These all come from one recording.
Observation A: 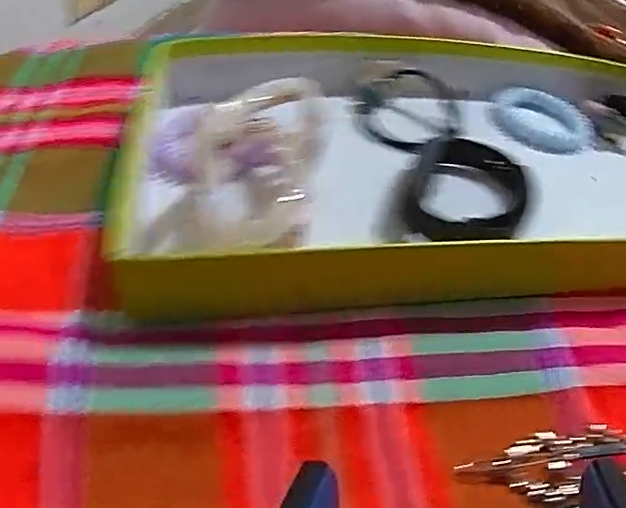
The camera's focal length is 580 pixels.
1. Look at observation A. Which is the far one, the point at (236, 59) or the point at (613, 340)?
the point at (236, 59)
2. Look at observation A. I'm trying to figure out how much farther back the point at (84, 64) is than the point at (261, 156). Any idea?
108 mm
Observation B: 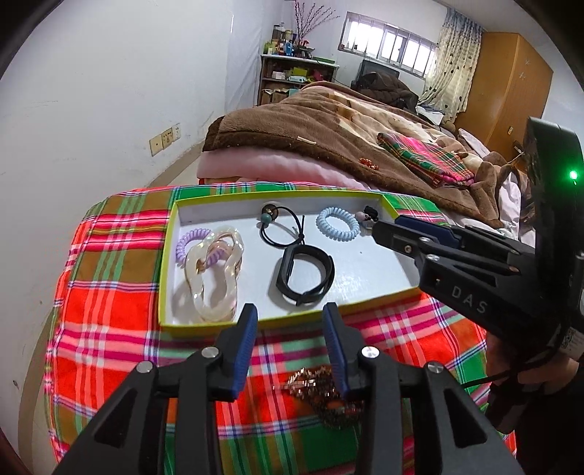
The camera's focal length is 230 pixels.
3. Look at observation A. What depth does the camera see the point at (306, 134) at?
211 mm
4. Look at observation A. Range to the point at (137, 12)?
1229 mm
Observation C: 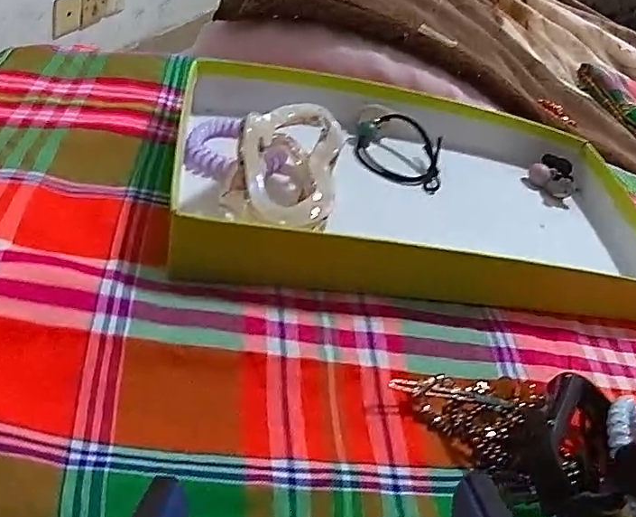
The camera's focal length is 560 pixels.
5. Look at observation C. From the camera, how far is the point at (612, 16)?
1905 mm
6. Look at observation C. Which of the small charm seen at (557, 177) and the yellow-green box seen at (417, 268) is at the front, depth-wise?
the yellow-green box
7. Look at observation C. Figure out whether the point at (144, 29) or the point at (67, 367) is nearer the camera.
the point at (67, 367)
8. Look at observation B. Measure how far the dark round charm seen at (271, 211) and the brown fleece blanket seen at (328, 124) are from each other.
427 mm
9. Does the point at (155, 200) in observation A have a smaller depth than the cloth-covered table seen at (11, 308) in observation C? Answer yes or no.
no
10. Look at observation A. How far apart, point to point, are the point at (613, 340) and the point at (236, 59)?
221 mm
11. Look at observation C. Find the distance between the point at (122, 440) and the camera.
162 mm
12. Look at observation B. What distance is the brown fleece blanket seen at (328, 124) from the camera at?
541 mm
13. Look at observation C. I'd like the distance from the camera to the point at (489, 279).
239 mm
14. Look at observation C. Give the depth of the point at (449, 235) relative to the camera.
285 mm
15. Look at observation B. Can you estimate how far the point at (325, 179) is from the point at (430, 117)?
2283 mm
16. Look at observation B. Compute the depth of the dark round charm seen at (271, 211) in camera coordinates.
268 mm
